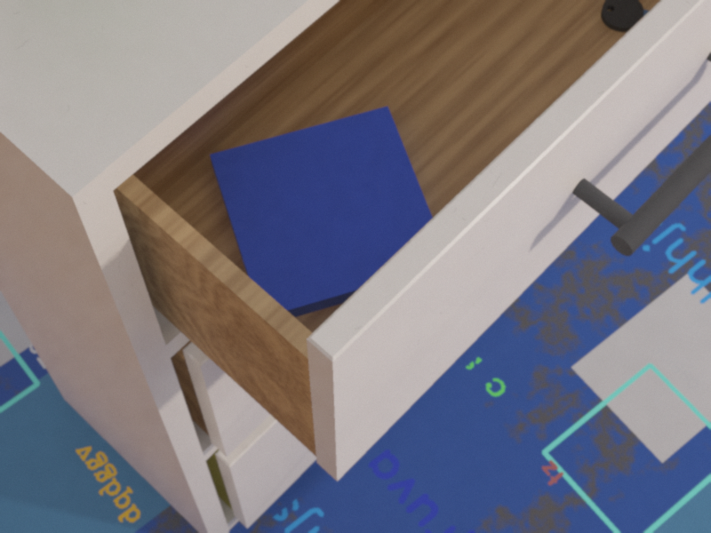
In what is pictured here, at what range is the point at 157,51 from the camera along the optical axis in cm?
44.3

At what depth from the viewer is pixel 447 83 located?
618mm

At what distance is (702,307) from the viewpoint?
92.0 cm

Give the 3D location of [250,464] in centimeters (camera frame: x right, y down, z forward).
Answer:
(-6.2, 11.6, 73.7)

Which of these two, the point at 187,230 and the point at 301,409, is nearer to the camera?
the point at 187,230

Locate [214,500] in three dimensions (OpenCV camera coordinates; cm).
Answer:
(-8.7, 14.4, 77.2)

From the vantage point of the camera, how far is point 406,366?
1.611 ft

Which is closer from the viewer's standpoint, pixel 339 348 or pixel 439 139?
pixel 339 348

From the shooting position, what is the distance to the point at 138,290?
50.0cm

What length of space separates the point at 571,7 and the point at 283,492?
382 millimetres

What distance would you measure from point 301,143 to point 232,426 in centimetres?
16.6

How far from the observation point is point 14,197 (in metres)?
0.492

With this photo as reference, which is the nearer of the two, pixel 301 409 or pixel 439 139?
pixel 301 409

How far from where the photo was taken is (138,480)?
0.861 metres

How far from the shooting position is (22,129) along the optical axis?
428 millimetres

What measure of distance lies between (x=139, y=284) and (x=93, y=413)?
339 mm

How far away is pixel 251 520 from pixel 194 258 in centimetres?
40.5

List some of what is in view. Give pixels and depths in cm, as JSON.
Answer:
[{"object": "tile", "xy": [321, 207], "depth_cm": 57.5}]
